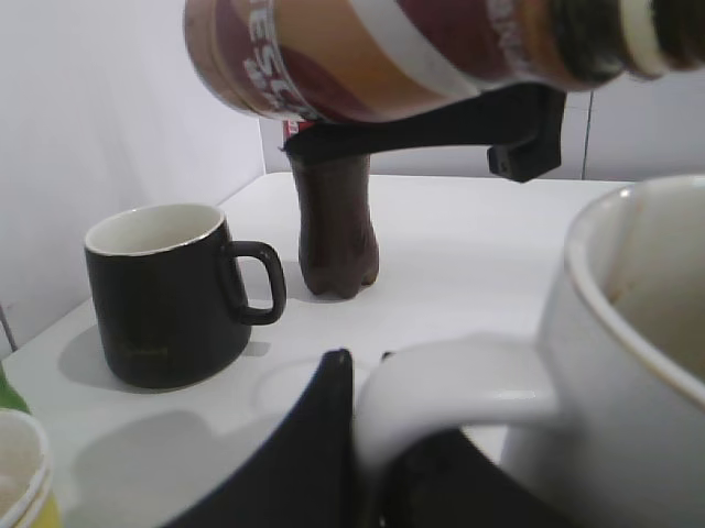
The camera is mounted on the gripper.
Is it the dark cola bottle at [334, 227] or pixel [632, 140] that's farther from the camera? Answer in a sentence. From the camera's viewpoint, the farther of the dark cola bottle at [334, 227] and pixel [632, 140] is pixel [632, 140].
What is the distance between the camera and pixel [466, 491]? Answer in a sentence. The depth of pixel [466, 491] is 7 centimeters.
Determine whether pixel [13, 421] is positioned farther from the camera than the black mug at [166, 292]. No
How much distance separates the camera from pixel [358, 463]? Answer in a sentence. The range from the camera to pixel [358, 463] is 9 centimeters.
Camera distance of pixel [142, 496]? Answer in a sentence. Pixel [142, 496] appears at a camera distance of 25 centimeters.
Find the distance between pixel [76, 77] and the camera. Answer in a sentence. The estimated depth of pixel [76, 77] from the camera is 41 centimeters.
